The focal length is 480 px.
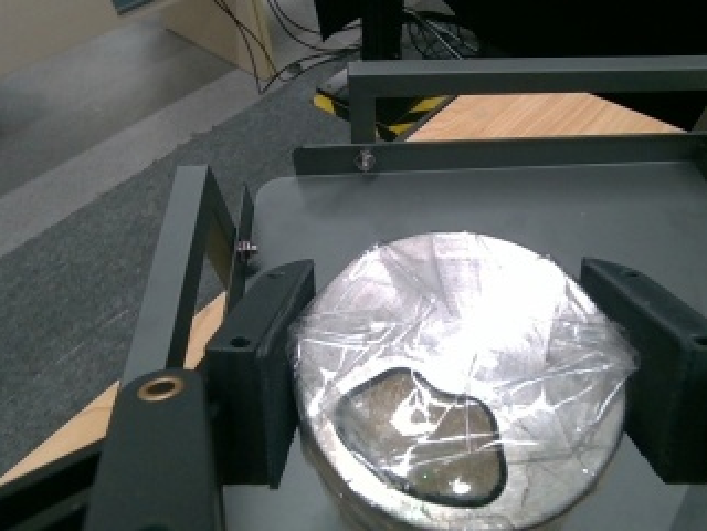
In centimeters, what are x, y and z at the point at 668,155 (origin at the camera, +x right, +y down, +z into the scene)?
(20.7, -7.2, 29.7)

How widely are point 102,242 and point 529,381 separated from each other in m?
1.530

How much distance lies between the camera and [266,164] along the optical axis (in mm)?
1559

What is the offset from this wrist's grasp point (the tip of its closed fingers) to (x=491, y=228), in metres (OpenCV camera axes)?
(0.060, -0.029, 0.160)

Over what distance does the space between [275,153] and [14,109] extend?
1.044 m

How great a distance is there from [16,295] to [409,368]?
4.957 ft

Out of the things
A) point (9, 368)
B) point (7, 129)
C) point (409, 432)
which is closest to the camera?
point (409, 432)

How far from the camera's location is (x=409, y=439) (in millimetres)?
69

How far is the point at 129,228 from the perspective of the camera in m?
1.444

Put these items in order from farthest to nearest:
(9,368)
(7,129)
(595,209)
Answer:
(7,129) → (9,368) → (595,209)

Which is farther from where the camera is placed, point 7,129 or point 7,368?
point 7,129

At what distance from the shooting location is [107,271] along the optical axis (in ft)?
4.415

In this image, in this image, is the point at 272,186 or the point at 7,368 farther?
the point at 7,368

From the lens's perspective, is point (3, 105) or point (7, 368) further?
point (3, 105)

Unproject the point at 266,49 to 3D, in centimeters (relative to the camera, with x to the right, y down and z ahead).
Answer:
(-31.5, -78.9, 178.9)

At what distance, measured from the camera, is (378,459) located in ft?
0.223

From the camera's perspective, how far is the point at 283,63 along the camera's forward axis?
190.0cm

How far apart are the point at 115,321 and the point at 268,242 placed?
1112 millimetres

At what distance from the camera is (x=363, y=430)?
7.0cm

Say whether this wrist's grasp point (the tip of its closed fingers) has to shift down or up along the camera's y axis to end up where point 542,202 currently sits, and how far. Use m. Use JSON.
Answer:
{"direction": "up", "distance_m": 0.046}

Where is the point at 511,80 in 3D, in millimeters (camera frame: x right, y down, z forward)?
(89, -104, 264)

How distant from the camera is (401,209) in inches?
11.02

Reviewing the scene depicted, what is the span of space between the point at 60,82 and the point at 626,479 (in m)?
2.324

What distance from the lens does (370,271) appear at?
0.288ft

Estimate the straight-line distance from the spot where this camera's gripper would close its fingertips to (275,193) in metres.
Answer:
0.197

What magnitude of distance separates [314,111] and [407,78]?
5.056 feet

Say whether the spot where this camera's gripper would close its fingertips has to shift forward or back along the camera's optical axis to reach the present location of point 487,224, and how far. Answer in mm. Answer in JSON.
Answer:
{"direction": "forward", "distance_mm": 161}
